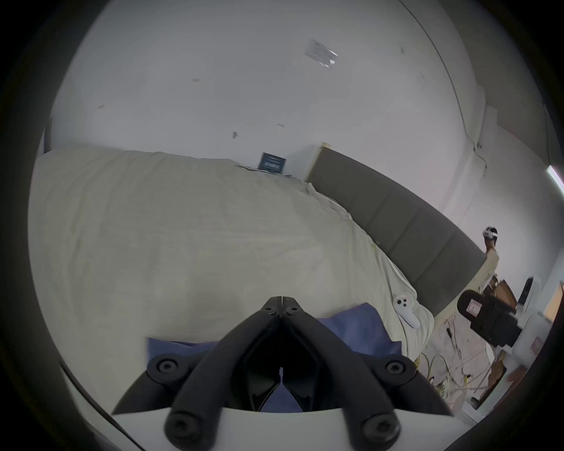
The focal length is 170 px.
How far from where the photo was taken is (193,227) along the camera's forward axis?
14.72 inches

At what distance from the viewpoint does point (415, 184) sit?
1.730 meters

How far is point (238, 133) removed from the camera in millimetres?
921

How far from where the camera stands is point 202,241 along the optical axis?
13.79 inches

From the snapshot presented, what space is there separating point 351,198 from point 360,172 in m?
0.145

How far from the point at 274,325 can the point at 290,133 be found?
1.183 meters

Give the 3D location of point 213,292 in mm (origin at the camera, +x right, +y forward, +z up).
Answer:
(-124, 270, -119)

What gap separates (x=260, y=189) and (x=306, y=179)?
61.2cm

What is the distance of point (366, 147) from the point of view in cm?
129.3

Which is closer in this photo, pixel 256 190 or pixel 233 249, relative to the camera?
pixel 233 249

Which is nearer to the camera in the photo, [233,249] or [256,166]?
[233,249]

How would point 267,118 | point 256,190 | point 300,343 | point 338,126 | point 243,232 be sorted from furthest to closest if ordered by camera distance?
point 338,126 > point 267,118 > point 256,190 > point 243,232 > point 300,343

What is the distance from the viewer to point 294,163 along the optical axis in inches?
46.69

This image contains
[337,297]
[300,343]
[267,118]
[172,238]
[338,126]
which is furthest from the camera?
[338,126]

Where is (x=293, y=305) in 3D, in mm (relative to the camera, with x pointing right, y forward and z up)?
(7, 94, -49)

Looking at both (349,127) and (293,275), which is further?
(349,127)

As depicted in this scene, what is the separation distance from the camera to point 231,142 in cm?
94.1

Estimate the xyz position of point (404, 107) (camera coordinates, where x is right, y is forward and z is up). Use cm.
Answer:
(123.6, 109.8, 120.8)

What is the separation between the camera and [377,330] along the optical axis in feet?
0.894

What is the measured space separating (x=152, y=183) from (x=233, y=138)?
0.652 metres

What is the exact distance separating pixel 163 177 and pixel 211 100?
1.953 ft

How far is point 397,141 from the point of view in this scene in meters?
1.342

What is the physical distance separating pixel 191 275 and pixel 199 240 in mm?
97
